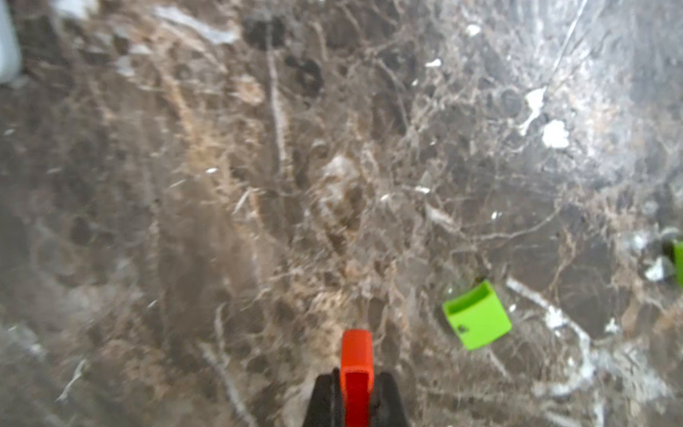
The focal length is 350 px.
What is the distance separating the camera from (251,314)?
0.134 meters

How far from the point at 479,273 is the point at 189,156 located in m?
0.106

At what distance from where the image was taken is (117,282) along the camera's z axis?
132 mm

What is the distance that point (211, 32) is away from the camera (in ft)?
0.334

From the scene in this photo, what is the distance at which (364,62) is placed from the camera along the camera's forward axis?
103 mm

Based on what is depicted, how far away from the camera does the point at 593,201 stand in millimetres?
113

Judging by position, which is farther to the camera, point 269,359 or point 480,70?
point 269,359

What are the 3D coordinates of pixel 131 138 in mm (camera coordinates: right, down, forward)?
(-67, -23, 114)

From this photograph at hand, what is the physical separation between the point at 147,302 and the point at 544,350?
0.496 feet

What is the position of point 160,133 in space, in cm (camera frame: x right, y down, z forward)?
(-5.8, -2.4, 11.3)

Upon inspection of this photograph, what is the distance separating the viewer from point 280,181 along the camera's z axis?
0.381ft

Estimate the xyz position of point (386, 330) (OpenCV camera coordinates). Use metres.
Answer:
(0.017, 0.041, 0.134)

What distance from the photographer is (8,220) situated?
0.126m

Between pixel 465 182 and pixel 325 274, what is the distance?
0.057m

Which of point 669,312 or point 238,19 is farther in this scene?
point 669,312

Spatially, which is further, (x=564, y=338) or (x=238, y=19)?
(x=564, y=338)

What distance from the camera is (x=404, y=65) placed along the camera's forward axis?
10.2 cm

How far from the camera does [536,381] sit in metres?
0.139

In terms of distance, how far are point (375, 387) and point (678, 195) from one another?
0.116 m

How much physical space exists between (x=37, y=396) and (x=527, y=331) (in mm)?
199

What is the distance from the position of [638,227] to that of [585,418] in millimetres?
80
